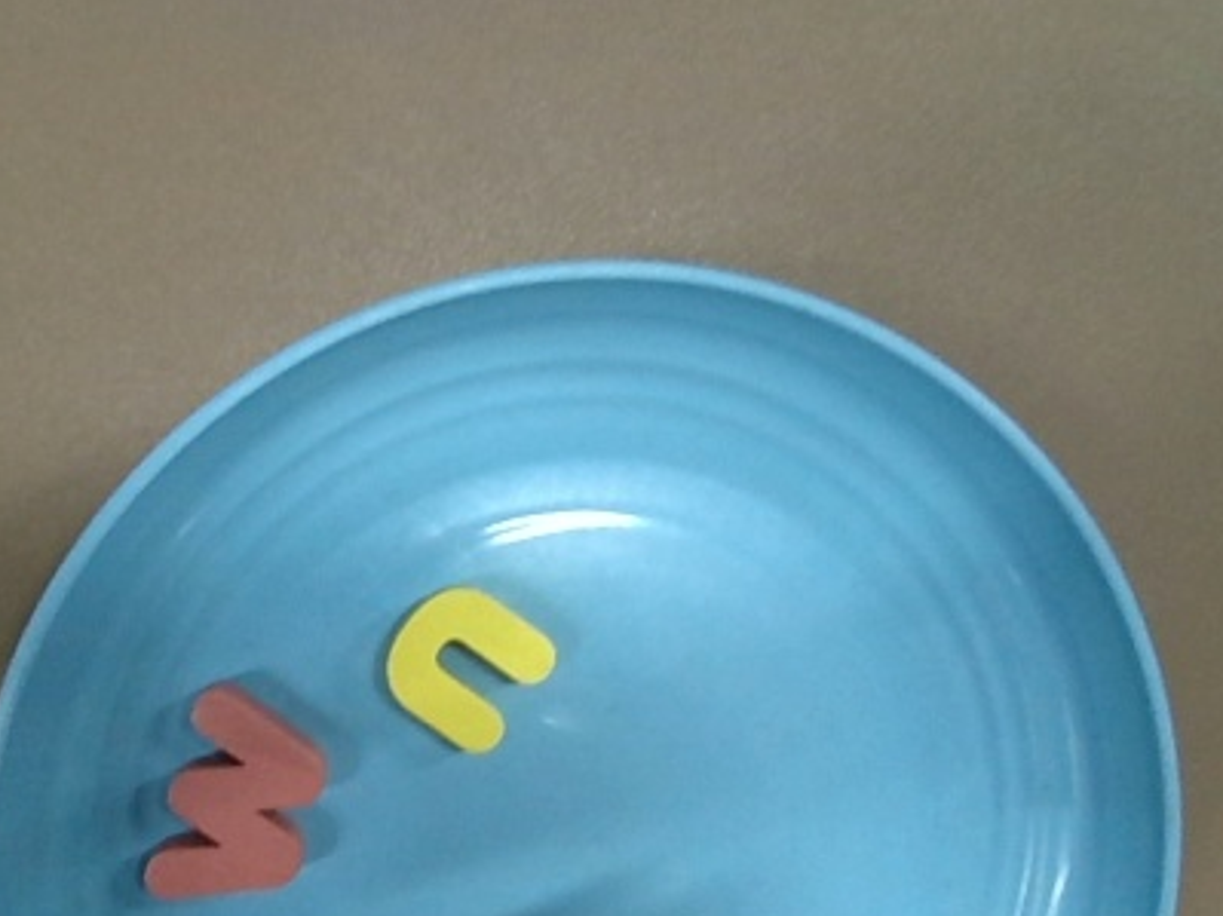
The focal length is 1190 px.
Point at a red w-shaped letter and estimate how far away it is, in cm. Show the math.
Location: (268, 770)
Opposite edges: (215, 893), (269, 711)
Apparent size = √((269 - 215)² + (893 - 711)²) = 190 px
Physical size ≈ 3.1 cm
Distance = focal length · physical size / apparent size = 1190 · 3.1 / 190 = 19.4 cm
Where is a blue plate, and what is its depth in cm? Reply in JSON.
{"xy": [847, 730], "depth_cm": 21.2}
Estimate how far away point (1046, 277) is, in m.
0.216
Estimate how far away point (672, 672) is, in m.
0.207
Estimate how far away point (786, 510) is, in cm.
20.5
